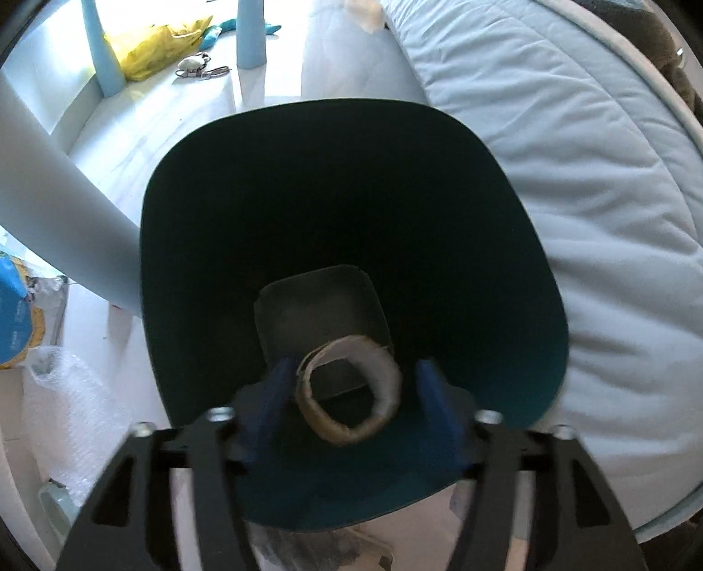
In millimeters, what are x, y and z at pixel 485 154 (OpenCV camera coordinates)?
(93, -92, 162)

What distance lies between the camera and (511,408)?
13.6 cm

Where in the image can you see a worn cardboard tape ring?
(349, 390)

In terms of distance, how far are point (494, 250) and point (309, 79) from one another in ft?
2.06

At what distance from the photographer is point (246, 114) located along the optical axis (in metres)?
0.13

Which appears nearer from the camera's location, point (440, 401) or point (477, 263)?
point (440, 401)

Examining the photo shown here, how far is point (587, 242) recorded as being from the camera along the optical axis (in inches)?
5.18

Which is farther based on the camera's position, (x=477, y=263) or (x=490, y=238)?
(x=477, y=263)

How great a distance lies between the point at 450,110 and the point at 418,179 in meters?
0.15

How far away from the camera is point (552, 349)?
0.14 metres

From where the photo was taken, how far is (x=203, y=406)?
0.379 feet

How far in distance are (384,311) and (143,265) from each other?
32.5 centimetres

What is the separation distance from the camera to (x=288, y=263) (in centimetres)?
34.5

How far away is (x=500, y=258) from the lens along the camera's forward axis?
18.0 cm

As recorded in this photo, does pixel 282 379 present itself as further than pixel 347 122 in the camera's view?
No

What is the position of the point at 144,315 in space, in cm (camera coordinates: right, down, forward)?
(-8.7, 1.2, 9.3)

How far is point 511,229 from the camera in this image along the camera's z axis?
0.538 feet

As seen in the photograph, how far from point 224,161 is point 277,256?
17.8cm
